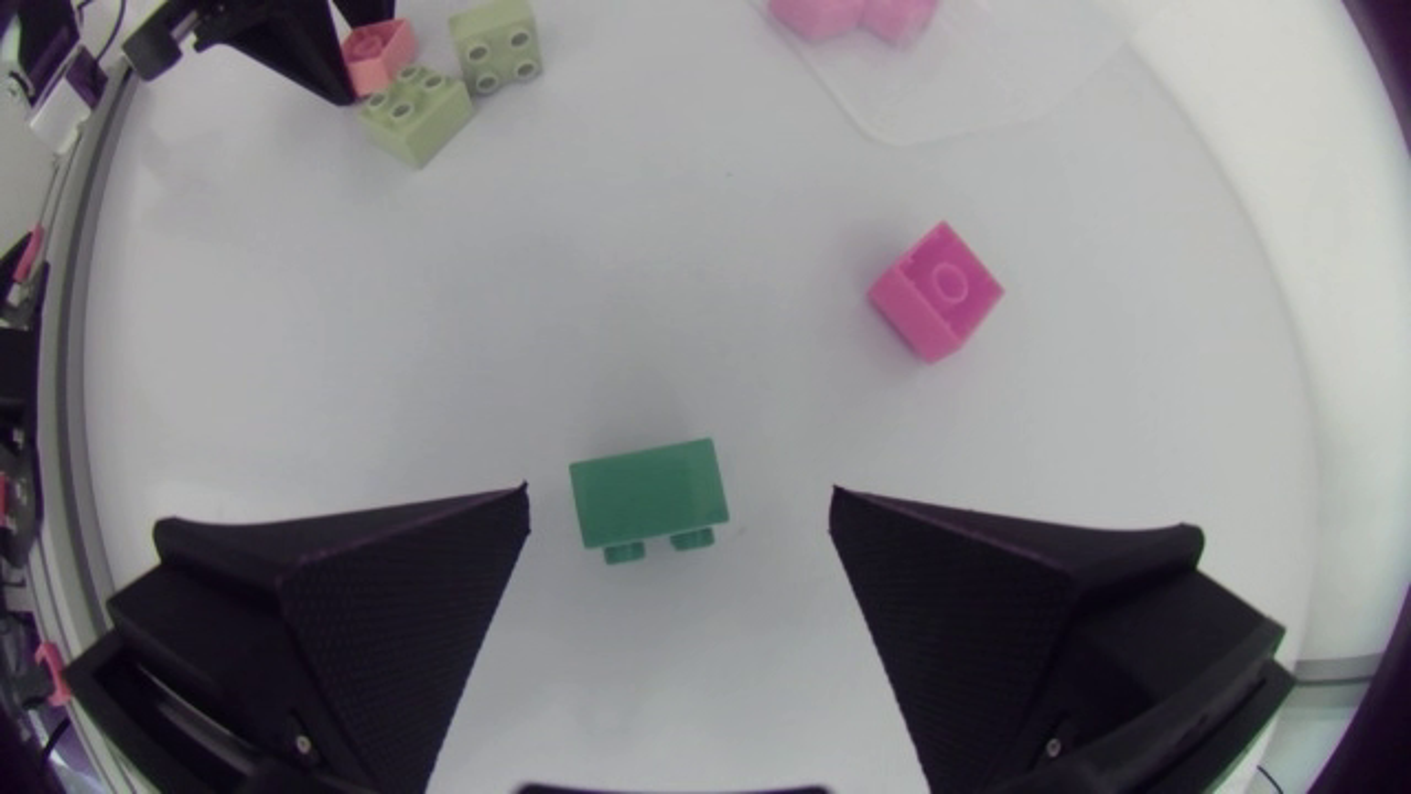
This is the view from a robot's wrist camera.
Input: Which half of the photo, left or right, would you crop off to get rid of the pink brick at pixel (x=935, y=292)?
Output: right
Input: With the camera looking straight north, which compass direction, east or west, leads from the pink brick at pixel (x=935, y=292) toward the green brick at pixel (x=651, y=495)?
Output: west
